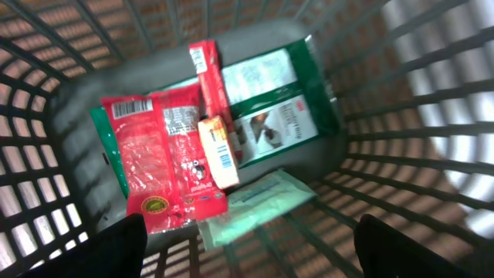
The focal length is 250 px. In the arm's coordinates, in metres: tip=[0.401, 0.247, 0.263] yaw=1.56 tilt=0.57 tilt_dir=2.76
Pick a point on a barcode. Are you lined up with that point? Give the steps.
Barcode: pixel (127, 108)
Where the gripper would land: (209, 180)
Gap right in the picture ≈ -0.090 m
Gap up in the picture ≈ 0.080 m
Picture right, in the arm's axes = (cos(yaw), sin(yaw)) = (cos(1.56), sin(1.56)) = (0.011, 1.000)
Picture up, in the arm's axes = (-sin(yaw), cos(yaw)) = (-1.000, 0.011)
Move = gap right × picture right + gap up × picture up = -0.090 × (0.011, 1.000) + 0.080 × (-1.000, 0.011) = (-0.081, -0.089) m
Goal = tip + move = (0.401, 0.247) + (-0.081, -0.089) = (0.320, 0.158) m
Length of the move = √((-0.081)² + (-0.089)²) = 0.120 m
Lined up (within 0.02 m)? 0.120 ≥ 0.02, so no
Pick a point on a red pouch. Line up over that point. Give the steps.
Red pouch: pixel (203, 50)
Where the gripper would land: (209, 180)
Gap right in the picture ≈ -0.009 m
Gap up in the picture ≈ 0.162 m
Picture right, in the arm's axes = (cos(yaw), sin(yaw)) = (cos(1.56), sin(1.56)) = (0.011, 1.000)
Picture up, in the arm's axes = (-sin(yaw), cos(yaw)) = (-1.000, 0.011)
Move = gap right × picture right + gap up × picture up = -0.009 × (0.011, 1.000) + 0.162 × (-1.000, 0.011) = (-0.162, -0.007) m
Goal = tip + move = (0.401, 0.247) + (-0.162, -0.007) = (0.239, 0.240) m
Length of the move = √((-0.162)² + (-0.007)²) = 0.162 m
Lined up already (within 0.02 m)? 0.162 ≥ 0.02, so no
